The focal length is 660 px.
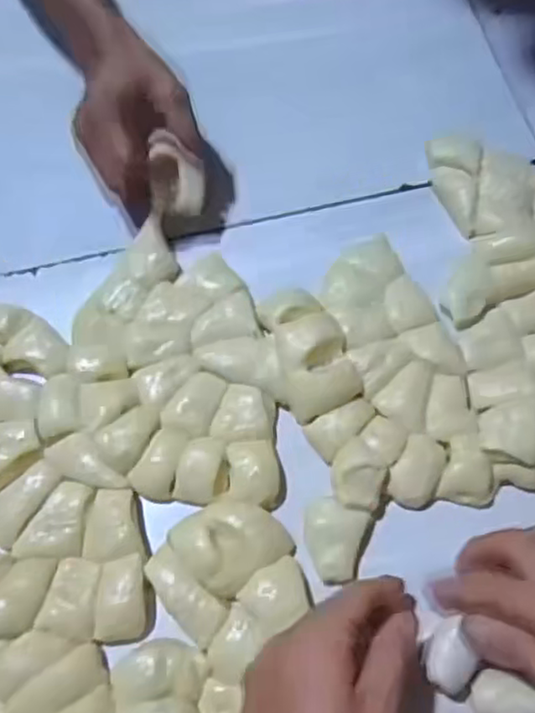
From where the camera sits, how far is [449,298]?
1.556 ft

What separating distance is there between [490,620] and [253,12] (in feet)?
1.764

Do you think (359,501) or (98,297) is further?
(98,297)

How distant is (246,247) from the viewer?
507 millimetres

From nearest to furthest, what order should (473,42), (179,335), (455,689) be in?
(455,689) < (179,335) < (473,42)

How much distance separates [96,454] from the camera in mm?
428

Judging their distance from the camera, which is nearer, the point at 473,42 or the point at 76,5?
the point at 76,5

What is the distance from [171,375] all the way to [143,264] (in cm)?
8.8

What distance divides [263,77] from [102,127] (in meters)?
0.207

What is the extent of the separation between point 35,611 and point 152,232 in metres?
0.261

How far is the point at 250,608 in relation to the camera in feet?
1.275

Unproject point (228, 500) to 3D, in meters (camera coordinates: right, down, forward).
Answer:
(-0.024, 0.090, 0.418)

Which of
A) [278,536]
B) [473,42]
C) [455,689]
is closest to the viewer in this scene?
[455,689]

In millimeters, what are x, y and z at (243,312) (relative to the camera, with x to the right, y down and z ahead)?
(-17, -31, 467)

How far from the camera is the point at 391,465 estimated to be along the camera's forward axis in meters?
0.417

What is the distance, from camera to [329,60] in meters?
0.590

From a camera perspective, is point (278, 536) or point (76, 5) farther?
point (76, 5)

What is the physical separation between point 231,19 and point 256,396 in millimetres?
371

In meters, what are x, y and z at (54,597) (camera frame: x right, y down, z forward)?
(-0.123, 0.140, 0.397)

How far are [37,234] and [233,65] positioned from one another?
0.279 m

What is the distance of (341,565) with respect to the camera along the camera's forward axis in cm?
40.2

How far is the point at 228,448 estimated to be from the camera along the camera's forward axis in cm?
43.0

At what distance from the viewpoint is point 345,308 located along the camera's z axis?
463mm
